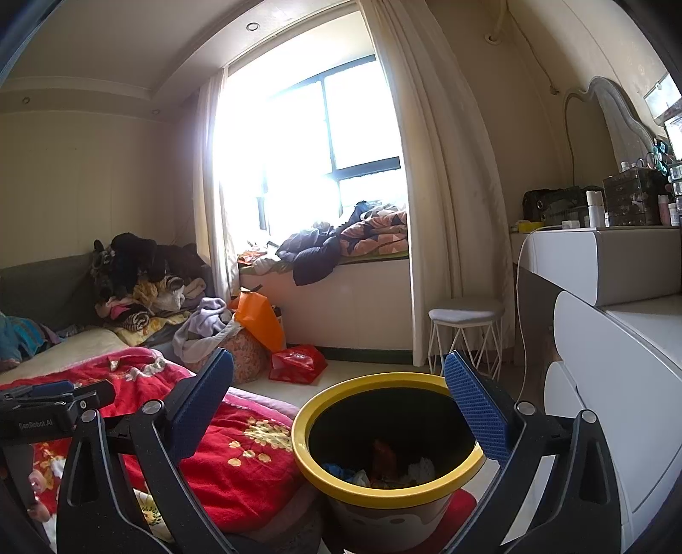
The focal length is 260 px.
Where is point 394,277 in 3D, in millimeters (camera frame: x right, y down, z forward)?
(311, -17, 1458)

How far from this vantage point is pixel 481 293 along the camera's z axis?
1185 mm

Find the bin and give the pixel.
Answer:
[385,489]

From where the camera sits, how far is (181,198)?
2.340 m

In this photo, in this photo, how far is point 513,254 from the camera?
1.072m

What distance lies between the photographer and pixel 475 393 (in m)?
0.080

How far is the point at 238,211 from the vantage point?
2.097 m

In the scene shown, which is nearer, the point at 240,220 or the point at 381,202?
the point at 381,202

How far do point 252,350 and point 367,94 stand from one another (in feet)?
7.781

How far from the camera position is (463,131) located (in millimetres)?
1072

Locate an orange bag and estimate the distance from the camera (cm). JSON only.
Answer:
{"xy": [260, 320], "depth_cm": 159.6}

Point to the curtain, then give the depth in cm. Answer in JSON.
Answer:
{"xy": [448, 212], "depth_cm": 118.4}

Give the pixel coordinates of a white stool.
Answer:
(464, 333)

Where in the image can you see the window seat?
[350,307]

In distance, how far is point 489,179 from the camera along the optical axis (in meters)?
1.073

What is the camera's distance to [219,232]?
6.091ft

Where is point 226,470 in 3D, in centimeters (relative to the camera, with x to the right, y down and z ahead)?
(-14.1, 23.9, 24.1)

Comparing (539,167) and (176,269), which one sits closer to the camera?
(539,167)

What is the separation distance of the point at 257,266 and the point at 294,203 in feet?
2.891

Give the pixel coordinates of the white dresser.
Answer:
[617, 383]

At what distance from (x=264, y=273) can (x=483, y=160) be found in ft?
5.239

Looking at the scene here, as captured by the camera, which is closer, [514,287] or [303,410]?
[303,410]

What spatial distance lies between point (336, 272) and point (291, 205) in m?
1.203
